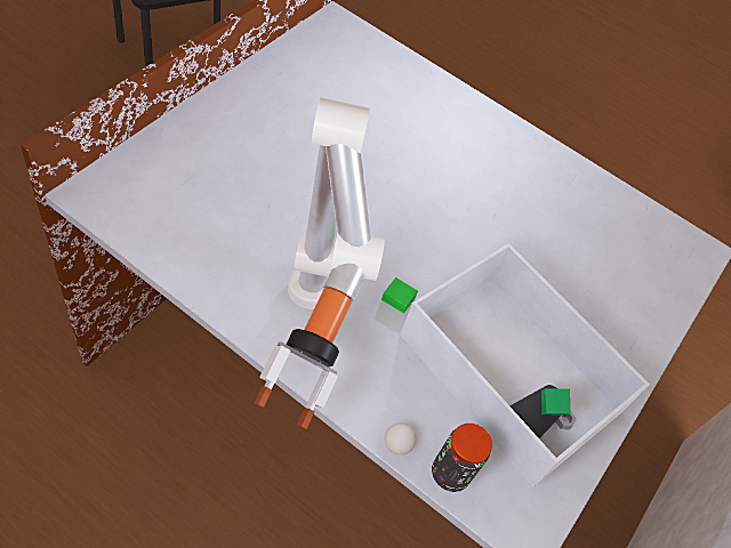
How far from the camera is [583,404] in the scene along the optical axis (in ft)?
5.036

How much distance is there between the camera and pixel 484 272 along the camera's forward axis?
1604 mm

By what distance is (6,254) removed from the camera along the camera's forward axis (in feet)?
7.791

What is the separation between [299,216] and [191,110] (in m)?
0.385

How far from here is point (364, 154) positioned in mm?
1825

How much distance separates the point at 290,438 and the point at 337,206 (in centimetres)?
114.9

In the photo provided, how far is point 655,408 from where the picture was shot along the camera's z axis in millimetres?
2431

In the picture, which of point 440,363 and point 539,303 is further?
point 539,303

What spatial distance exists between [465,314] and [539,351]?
16.6cm

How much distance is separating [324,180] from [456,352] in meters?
0.406

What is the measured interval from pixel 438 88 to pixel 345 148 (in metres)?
0.912

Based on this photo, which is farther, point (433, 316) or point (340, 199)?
point (433, 316)

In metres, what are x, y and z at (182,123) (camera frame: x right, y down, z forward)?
(-0.416, -0.341, 1.789)

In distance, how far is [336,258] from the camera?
1211mm

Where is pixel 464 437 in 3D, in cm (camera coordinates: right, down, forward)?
(16.3, 27.0, 130.0)

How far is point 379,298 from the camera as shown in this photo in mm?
1604

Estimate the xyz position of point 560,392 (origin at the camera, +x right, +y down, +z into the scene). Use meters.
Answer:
(0.343, 0.208, 1.387)

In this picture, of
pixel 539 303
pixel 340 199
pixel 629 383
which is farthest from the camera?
pixel 539 303

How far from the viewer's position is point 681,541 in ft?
5.768

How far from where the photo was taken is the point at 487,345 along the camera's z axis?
1.578m

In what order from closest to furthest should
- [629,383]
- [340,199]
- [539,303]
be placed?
[340,199] < [629,383] < [539,303]

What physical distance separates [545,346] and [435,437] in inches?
12.56
